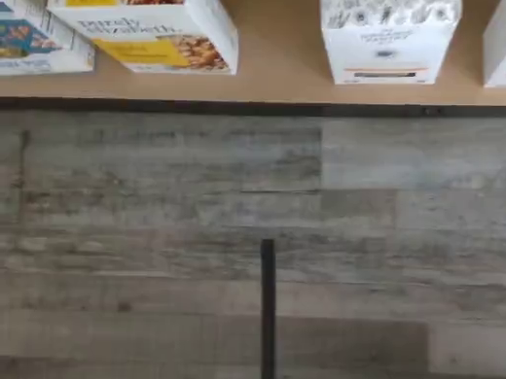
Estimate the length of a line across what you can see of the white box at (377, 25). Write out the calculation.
Actual size ≈ 12.0 cm
Endpoints: (322, 25), (455, 25)
Size in the image = 455 - 322 = 133 px
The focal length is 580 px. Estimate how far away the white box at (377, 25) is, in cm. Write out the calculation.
Depth = focal length * actual size / size in the image = 580 * 12.0 / 133 = 52.3 cm
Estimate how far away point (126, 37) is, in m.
0.601
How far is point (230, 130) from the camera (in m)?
0.799
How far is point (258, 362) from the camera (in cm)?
77.3
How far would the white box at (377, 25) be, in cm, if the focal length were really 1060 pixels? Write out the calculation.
Depth = focal length * actual size / size in the image = 1060 * 12.0 / 133 = 95.6 cm
